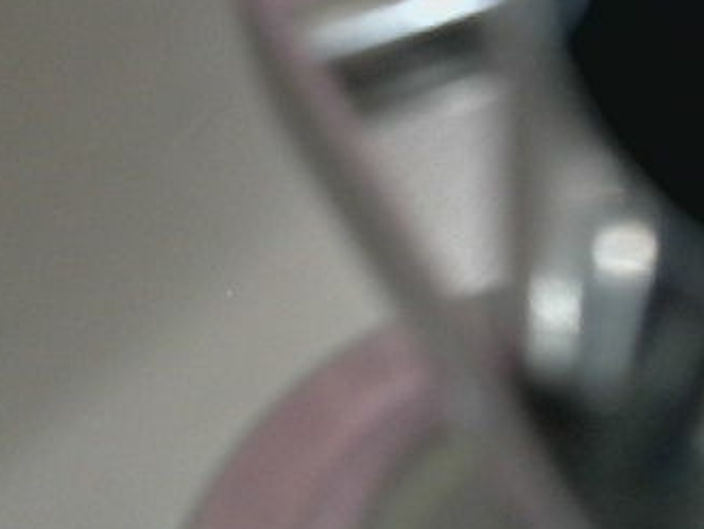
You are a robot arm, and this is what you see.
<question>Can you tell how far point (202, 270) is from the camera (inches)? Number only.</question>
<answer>15.5</answer>
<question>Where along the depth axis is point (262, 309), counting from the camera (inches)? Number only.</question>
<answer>18.0</answer>
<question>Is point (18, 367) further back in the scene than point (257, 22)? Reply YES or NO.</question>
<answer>YES</answer>
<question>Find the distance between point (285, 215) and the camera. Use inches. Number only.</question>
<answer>15.9</answer>
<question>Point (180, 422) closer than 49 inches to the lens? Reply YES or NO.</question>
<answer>YES</answer>
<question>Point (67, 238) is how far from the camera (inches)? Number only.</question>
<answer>12.7</answer>
